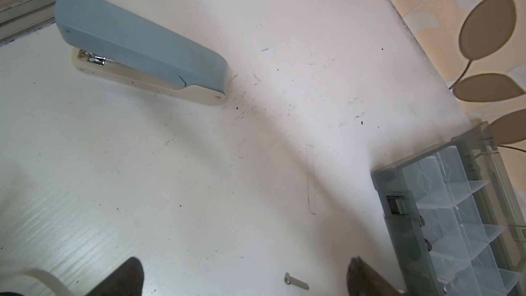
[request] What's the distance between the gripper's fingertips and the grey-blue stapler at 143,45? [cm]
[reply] The grey-blue stapler at 143,45 sits 18.2cm from the gripper's fingertips.
